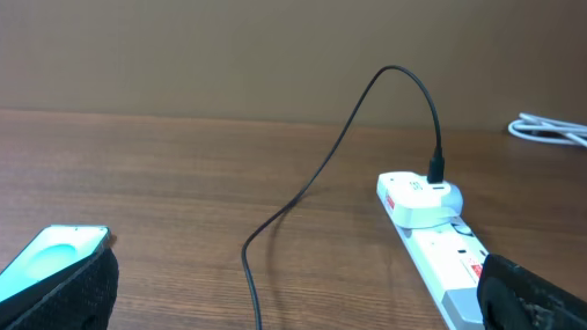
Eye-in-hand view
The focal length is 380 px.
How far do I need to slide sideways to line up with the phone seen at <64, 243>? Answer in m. Compared with the fingertips, the phone seen at <64, 243> sits off to the side by 0.223 meters to the left.
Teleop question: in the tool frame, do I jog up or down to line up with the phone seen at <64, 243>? For pointing at the phone seen at <64, 243>, the required vertical shift in the end effector's frame is down.
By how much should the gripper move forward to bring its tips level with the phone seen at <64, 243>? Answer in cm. To be level with the phone seen at <64, 243>, the gripper must still advance 20.4 centimeters.
